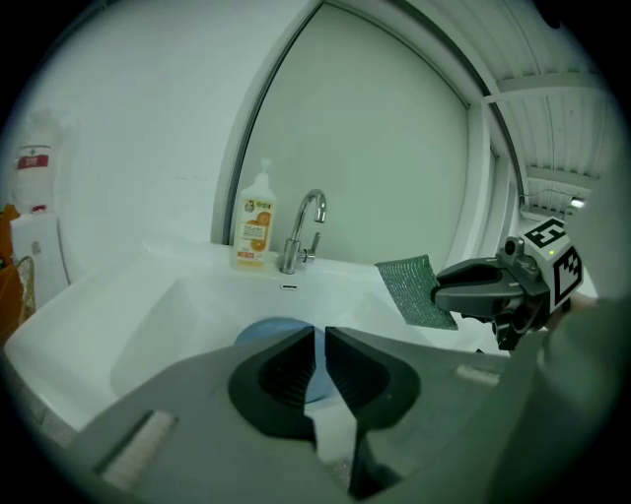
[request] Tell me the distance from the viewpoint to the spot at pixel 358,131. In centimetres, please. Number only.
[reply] 53.7
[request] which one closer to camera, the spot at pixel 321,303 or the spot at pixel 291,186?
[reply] spot at pixel 321,303
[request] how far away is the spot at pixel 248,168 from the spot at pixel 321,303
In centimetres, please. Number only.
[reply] 53.9
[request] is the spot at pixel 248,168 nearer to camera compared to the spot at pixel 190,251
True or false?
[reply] False
